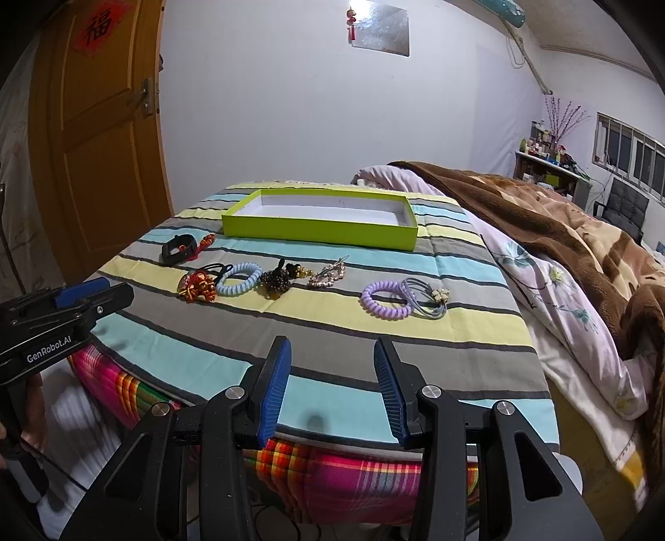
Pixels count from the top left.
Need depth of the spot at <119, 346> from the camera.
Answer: 0.173 metres.
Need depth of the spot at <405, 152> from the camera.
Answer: 1.475 metres.
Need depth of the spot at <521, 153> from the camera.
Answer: 1.627 metres.
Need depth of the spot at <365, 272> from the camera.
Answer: 0.285 metres.
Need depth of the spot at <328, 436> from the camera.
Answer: 0.131 metres.
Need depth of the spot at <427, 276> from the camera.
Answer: 0.278 metres.
